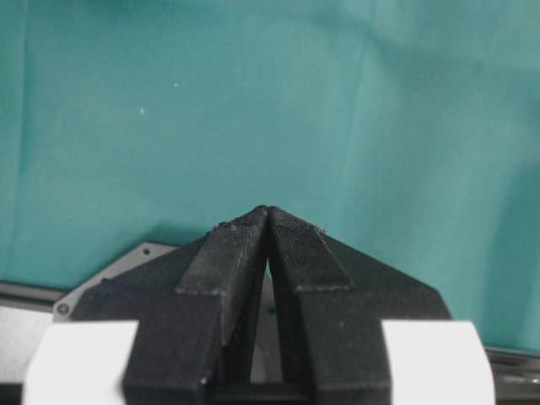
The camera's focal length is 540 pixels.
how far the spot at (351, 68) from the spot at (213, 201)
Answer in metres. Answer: 0.15 meters.
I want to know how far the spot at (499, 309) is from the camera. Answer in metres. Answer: 0.46 meters.
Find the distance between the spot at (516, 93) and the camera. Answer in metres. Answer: 0.42 meters.
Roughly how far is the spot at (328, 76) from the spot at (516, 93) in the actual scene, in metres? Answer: 0.15 meters.
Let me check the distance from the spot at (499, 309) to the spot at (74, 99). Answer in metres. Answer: 0.39 meters.
